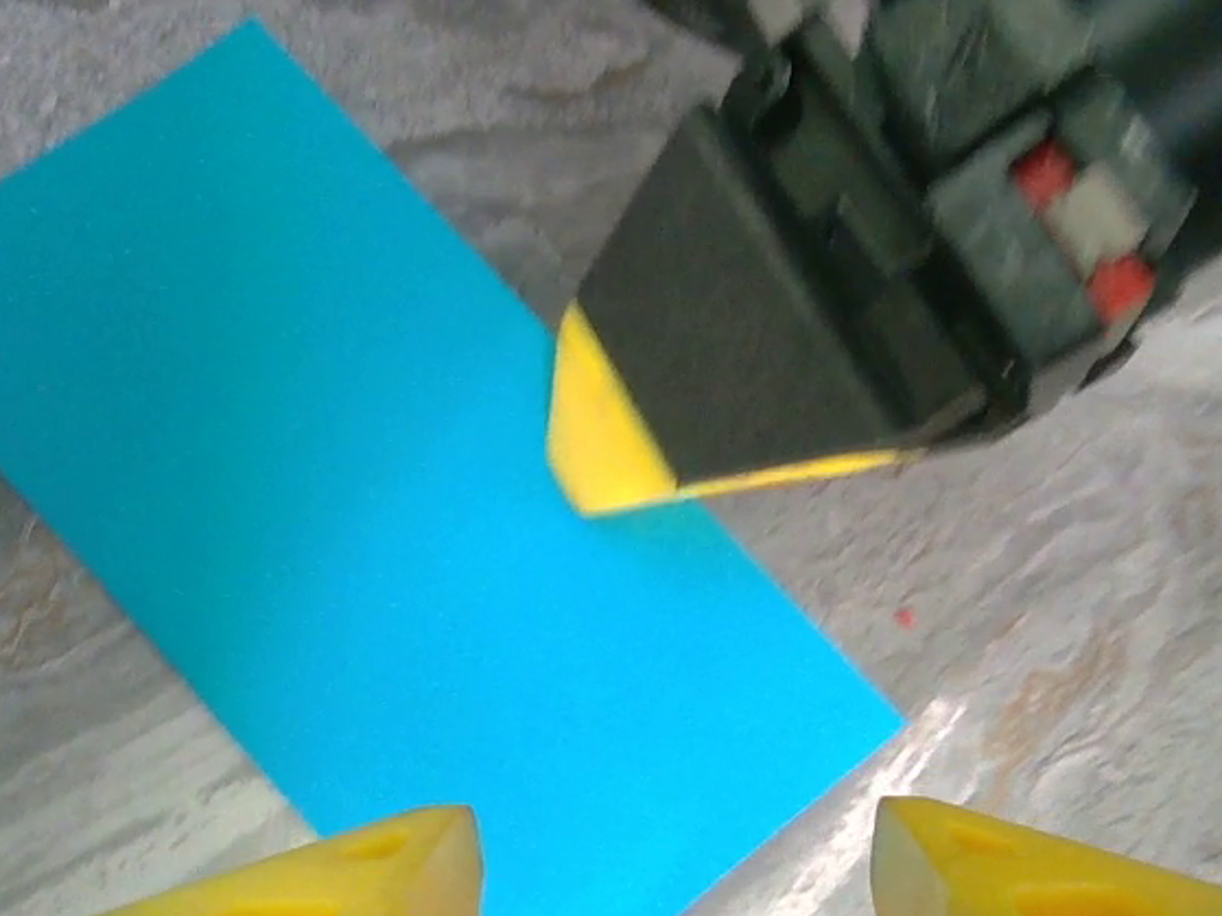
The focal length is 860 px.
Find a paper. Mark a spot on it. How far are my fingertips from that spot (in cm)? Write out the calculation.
Where the fingertips would meet: at (672, 848), depth ≈ 9.3 cm
Paper: at (390, 527), depth ≈ 17.5 cm
Forward = object depth - fingertip depth = 17.5 - 9.3 = 8.2 cm
Right of the fingertips ≈ -5.6 cm
Down from the fingertips ≈ -3.5 cm
Distance = √(forward² + right² + down²) = √(8.2² + (-5.6)² + (-3.5)²) = 10.5 cm
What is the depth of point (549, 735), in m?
0.173
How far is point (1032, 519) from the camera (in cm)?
21.9
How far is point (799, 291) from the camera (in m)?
0.122
